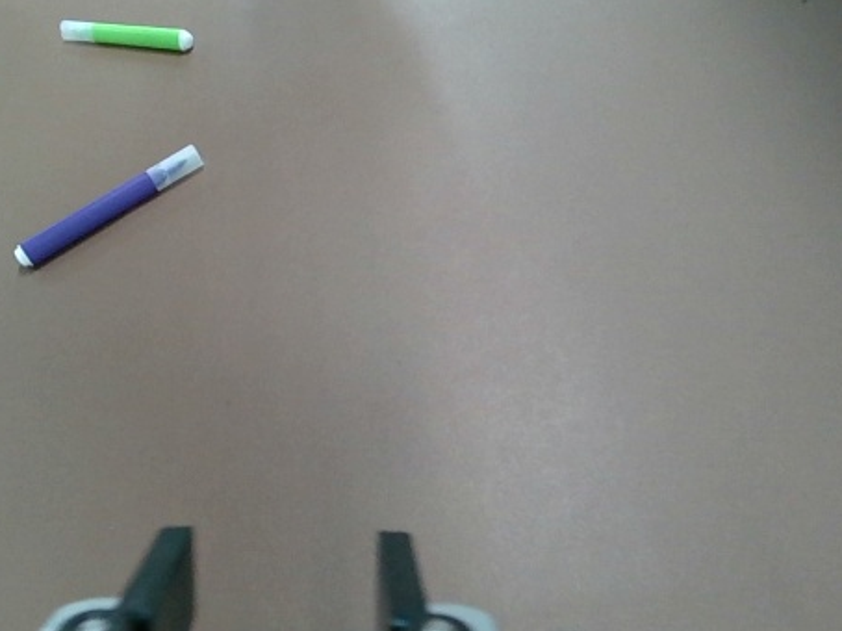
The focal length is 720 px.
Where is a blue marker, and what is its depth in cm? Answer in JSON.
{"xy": [41, 247], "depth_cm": 44.3}
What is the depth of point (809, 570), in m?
0.267
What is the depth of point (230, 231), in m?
0.434
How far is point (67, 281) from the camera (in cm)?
43.5
